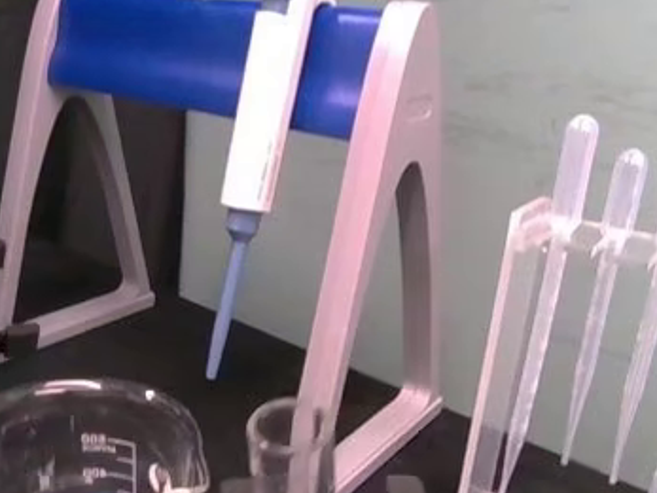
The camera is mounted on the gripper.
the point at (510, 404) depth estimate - 15.7 inches.
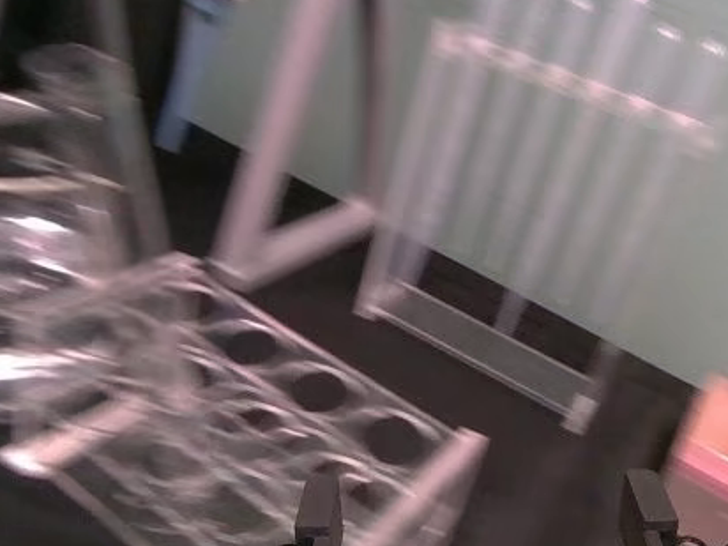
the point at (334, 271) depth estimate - 19.8 inches.
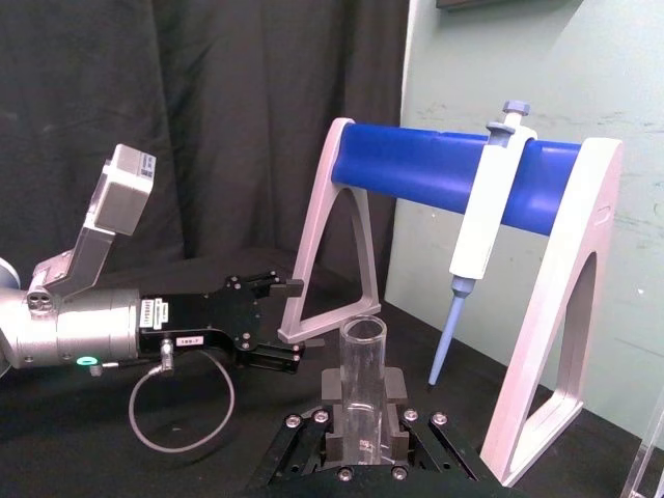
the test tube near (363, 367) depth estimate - 5.5 inches.
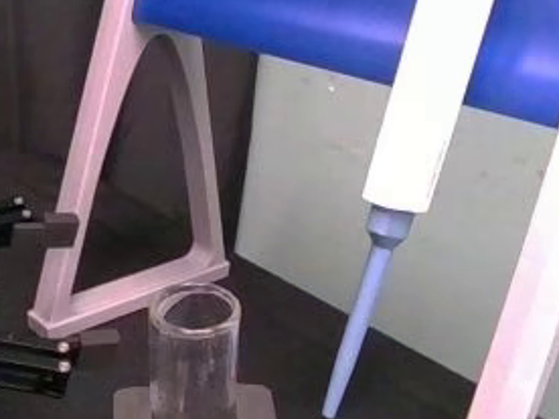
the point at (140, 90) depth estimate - 35.8 inches.
